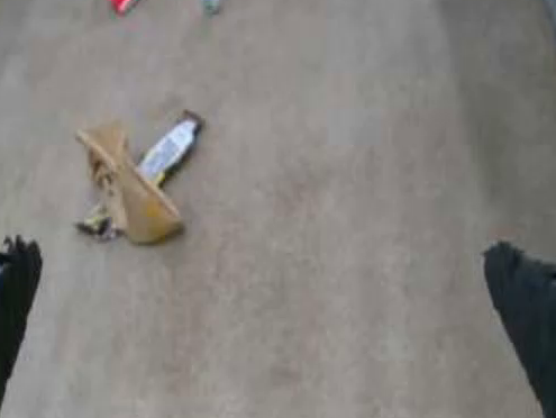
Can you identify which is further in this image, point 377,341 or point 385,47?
point 385,47

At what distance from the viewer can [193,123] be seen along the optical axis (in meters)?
0.76

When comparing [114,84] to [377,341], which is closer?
[377,341]

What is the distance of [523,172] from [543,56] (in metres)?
0.15

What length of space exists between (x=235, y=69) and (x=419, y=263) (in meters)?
0.39

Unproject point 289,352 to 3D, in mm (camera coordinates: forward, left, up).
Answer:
(536, -9, -106)

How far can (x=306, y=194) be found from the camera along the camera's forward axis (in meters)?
0.65

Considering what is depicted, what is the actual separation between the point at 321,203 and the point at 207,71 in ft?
1.01

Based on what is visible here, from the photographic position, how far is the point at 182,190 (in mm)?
708

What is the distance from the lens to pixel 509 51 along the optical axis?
0.70 meters

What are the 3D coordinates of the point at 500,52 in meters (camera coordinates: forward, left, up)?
(0.701, -0.264, 0.140)

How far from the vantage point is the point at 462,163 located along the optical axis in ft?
2.03

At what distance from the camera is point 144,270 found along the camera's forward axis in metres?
0.65

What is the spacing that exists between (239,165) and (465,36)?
31.1cm

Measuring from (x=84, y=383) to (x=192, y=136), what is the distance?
0.964ft

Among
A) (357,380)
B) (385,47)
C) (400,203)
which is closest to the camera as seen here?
(357,380)

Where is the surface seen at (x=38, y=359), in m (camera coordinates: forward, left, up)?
(0.606, 0.282, -0.132)

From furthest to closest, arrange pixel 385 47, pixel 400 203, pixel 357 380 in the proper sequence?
pixel 385 47
pixel 400 203
pixel 357 380

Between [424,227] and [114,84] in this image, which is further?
[114,84]

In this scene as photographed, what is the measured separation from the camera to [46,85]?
3.145ft

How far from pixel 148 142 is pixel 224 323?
296 millimetres

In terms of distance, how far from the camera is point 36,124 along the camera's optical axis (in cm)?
89.7

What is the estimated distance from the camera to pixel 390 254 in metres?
0.57
